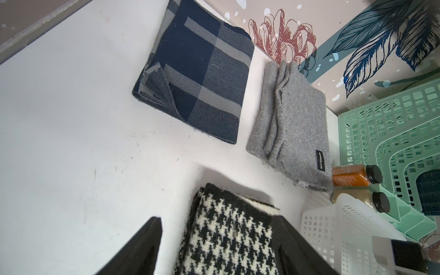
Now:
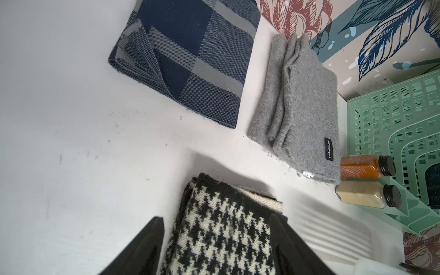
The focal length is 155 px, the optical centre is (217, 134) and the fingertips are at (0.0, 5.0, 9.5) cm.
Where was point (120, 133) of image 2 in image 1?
[141, 151]
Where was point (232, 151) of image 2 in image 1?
[234, 164]
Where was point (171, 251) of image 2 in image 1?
[184, 250]
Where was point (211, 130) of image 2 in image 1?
[215, 146]
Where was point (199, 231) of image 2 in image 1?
[207, 232]
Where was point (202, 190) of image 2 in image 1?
[209, 197]
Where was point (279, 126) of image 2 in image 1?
[274, 141]
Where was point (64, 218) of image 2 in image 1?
[97, 222]
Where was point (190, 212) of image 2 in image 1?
[199, 216]
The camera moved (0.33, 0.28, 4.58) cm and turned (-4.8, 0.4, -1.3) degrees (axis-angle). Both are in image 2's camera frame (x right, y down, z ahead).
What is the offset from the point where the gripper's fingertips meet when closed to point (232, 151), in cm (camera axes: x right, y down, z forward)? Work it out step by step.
Match in image 1: (234, 164)
Lens distortion: small
With the camera's turn undone = (234, 164) rotated by (4.8, -0.4, 1.3) degrees = (232, 151)
Shift in x = 232 − 232 = 0 px, too small to triangulate
Depth by eye ≈ 28.7 cm
Right of the camera ≈ 2.8 cm
Down from the camera ≈ 2.9 cm
Offset = (right, down, depth) − fingertips = (2.8, 2.9, 28.7) − (0.0, 5.0, 9.5) = (2.8, -2.1, 19.2) cm
Is that point where the fingertips would close? no
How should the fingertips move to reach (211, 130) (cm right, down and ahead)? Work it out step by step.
Match in image 1: (215, 146)
Lens distortion: small
With the camera's turn undone = (215, 146) rotated by (4.8, -0.4, 1.3) degrees = (214, 133)
Shift in x = 214 − 211 = 3 px, too small to triangulate
Depth by eye ≈ 27.6 cm
Right of the camera = (x − centre x) × depth ÷ focal length = (211 − 217) × 27.6 ÷ 155 = -1.1 cm
Down from the camera = (y − centre y) × depth ÷ focal length = (130 − 134) × 27.6 ÷ 155 = -0.7 cm
Offset = (right, down, depth) − fingertips = (-1.1, -0.7, 27.6) − (0.0, 5.0, 9.5) = (-1.1, -5.7, 18.1) cm
Is that point where the fingertips would close? no
